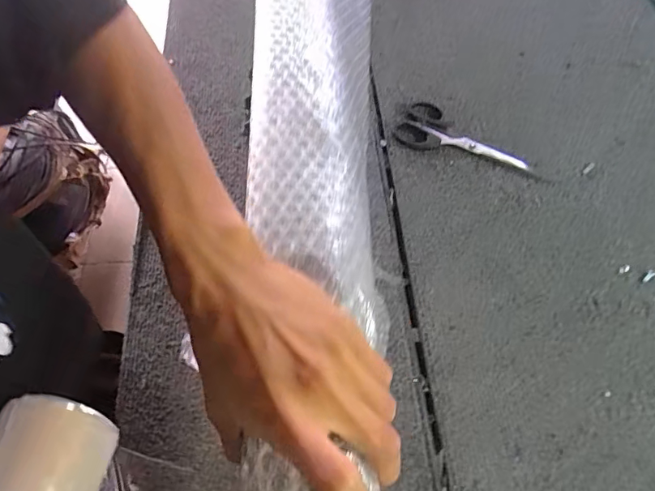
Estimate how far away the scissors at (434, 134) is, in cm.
51.9
